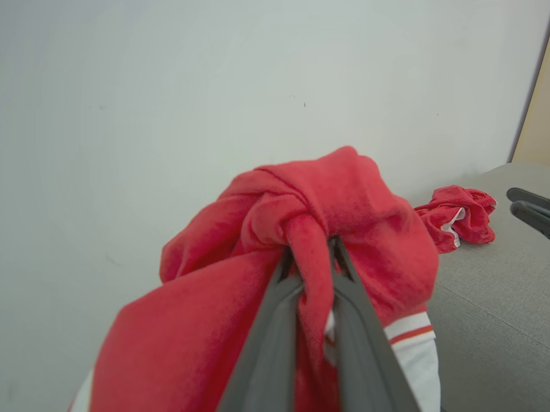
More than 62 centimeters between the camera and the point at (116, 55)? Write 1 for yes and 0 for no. 0
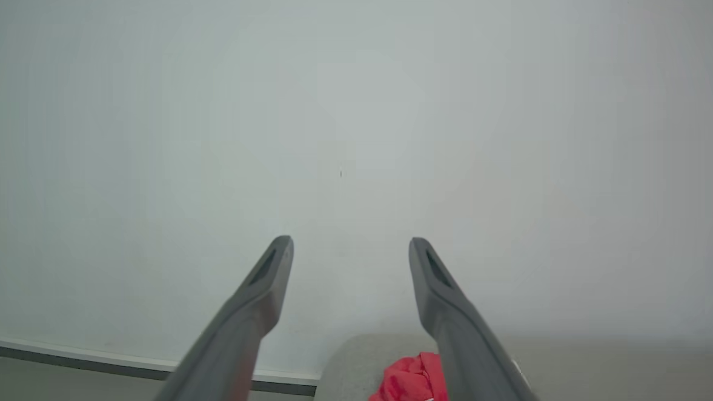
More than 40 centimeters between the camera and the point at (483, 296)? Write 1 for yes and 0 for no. 1
